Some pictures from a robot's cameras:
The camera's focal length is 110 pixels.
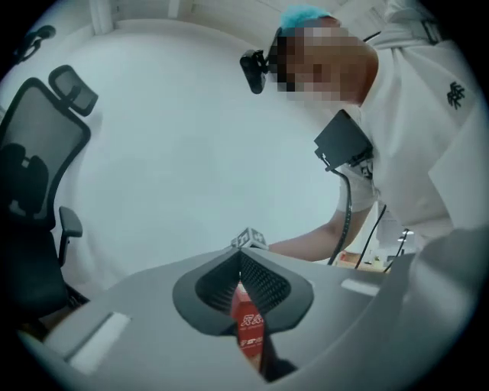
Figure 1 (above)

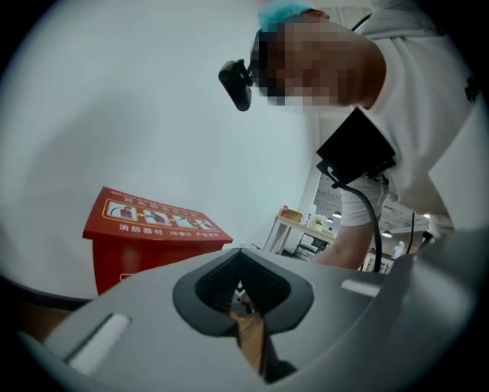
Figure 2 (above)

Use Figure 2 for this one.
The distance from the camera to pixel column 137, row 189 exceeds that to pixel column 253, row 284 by 20.6 cm.
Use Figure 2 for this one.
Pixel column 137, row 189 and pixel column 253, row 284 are 41.2 cm apart.
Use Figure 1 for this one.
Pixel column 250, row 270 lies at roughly 8.9 cm from the camera.
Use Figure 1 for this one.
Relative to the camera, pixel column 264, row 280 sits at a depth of 7.3 cm.
